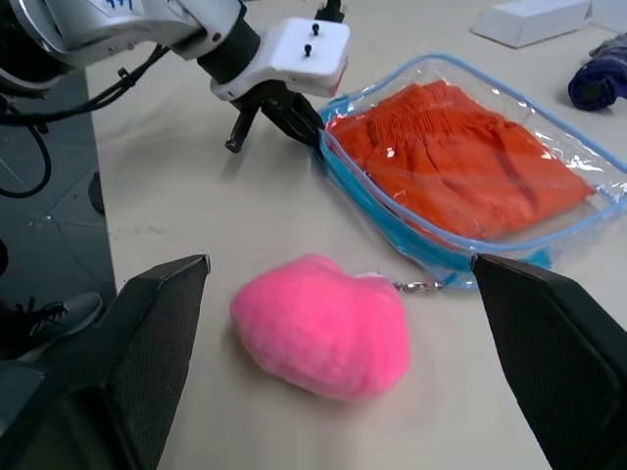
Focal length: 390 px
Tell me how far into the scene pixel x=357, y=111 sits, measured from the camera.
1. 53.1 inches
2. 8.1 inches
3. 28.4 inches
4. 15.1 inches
4.
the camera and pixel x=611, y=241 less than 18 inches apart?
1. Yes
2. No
1.
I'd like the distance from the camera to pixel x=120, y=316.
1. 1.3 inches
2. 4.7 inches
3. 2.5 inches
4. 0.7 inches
3.
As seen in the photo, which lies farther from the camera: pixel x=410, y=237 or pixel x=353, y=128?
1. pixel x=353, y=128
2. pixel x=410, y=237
1.
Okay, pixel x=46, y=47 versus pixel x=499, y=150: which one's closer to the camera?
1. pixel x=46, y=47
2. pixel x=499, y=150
1.
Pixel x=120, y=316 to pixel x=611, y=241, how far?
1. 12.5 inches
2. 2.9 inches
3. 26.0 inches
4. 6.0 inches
1.
